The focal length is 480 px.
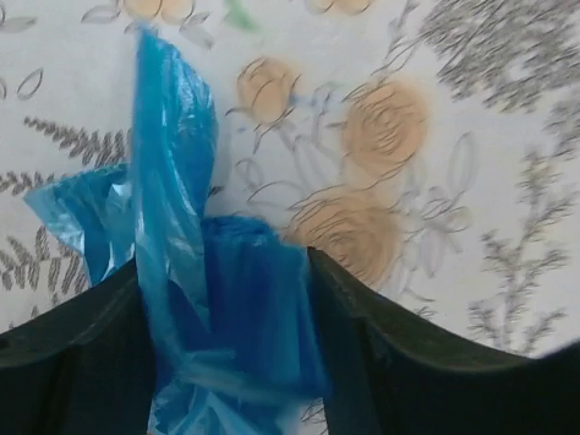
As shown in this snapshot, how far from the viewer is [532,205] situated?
0.573 ft

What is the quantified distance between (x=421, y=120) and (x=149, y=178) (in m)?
0.090

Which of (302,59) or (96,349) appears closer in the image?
(96,349)

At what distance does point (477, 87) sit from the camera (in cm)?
15.8

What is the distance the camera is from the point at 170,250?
11.4 centimetres

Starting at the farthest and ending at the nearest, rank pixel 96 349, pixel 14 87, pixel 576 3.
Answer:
pixel 576 3
pixel 14 87
pixel 96 349

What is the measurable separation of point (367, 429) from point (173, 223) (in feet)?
0.203

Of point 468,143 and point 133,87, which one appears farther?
point 468,143

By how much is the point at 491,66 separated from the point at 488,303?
0.083 meters

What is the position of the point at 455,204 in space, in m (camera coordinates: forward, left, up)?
(0.168, -0.056, 0.005)

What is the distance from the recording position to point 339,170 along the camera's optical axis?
156 mm

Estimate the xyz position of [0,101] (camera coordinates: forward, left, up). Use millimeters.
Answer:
(129, 83, 33)

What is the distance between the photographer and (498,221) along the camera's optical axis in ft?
0.570

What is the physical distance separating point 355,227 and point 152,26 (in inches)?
3.52

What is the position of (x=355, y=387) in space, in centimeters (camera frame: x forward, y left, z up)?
(8.7, -1.1, -3.0)

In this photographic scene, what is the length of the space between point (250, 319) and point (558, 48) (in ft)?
0.425

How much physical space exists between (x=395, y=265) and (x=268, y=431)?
69 millimetres

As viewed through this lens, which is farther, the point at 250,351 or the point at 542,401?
the point at 250,351

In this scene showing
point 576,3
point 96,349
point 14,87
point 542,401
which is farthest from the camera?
point 576,3

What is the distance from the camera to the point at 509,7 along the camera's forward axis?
0.152 metres

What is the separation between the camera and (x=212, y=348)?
0.404ft

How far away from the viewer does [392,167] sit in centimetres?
16.0

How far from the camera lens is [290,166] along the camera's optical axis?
15.2 cm
